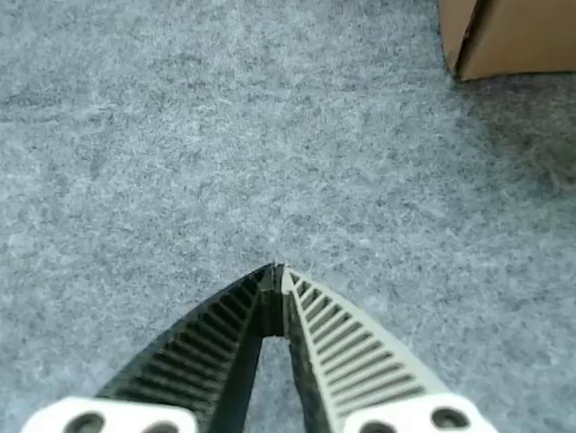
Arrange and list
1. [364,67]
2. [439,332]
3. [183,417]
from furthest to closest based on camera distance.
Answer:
[364,67]
[439,332]
[183,417]

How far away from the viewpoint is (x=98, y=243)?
15.2cm

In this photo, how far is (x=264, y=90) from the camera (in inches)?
6.16

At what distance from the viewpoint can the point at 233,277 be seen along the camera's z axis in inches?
5.61

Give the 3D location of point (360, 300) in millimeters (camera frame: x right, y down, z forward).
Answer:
(22, 25, 135)

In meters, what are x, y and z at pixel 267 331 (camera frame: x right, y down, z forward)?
(-0.005, 0.030, 0.120)

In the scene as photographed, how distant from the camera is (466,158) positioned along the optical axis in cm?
14.0

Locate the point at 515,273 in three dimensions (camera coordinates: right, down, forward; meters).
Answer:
(0.066, 0.017, 0.131)

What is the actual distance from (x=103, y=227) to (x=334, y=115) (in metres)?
0.085

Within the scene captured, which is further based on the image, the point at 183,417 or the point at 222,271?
the point at 222,271

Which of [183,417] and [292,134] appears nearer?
[183,417]

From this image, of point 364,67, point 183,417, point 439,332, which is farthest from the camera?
point 364,67

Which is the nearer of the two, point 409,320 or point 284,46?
point 409,320

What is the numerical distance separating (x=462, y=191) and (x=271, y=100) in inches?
2.74

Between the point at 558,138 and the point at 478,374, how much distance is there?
0.075m

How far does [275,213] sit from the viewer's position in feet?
0.475

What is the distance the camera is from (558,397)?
0.403ft

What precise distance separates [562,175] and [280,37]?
0.337 ft

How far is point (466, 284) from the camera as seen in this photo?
0.133 metres

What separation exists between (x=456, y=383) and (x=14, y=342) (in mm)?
136

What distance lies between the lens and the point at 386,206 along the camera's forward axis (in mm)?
140

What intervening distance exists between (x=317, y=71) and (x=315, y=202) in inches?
1.85

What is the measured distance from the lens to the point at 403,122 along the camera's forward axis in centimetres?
14.6
